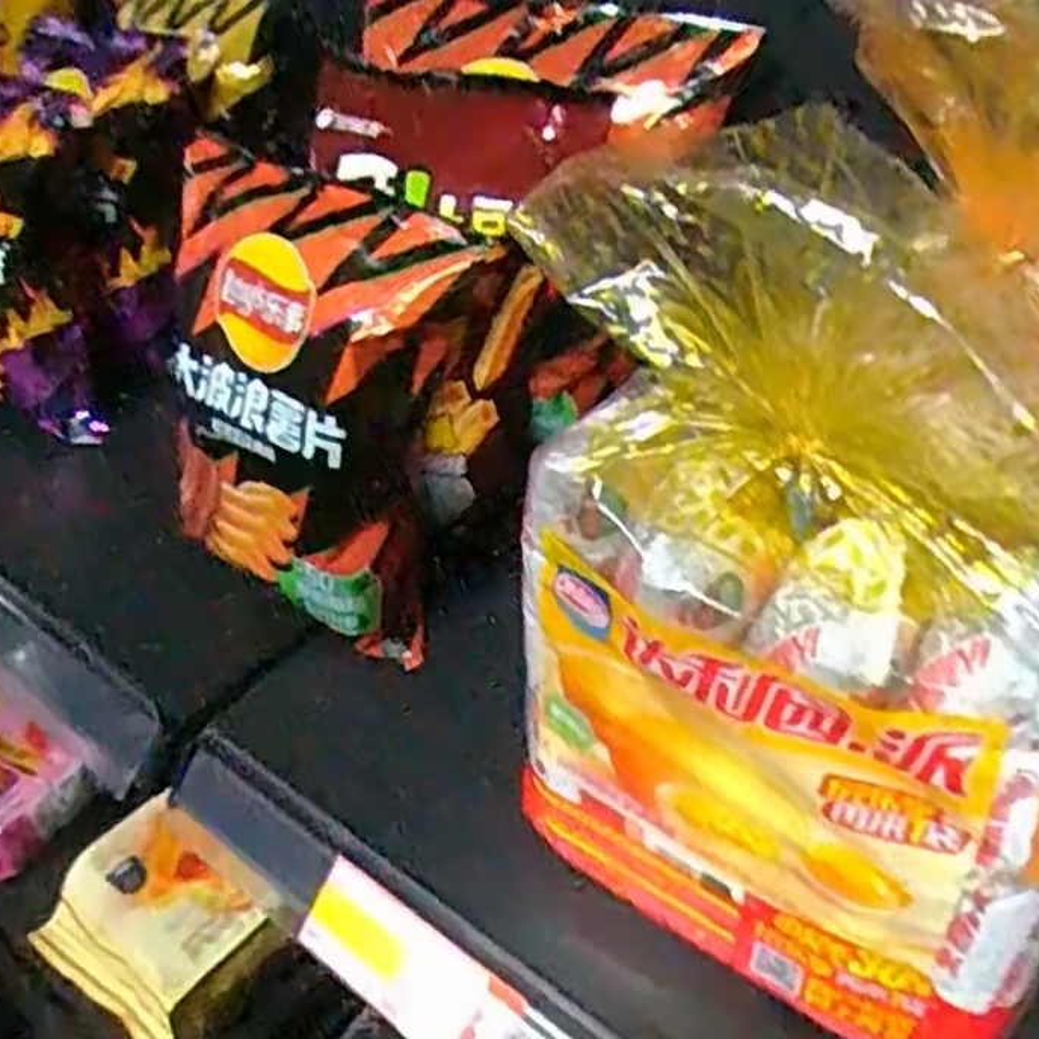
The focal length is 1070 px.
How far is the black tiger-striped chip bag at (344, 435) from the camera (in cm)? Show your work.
Edges: (378, 195), (256, 580)
Real span ≈ 18.6 cm
Apparent span = √((378 − 256)² + (580 − 195)²) = 404 px
Distance = focal length × real span / apparent span = 1070 × 18.6 / 404 = 49.3 cm
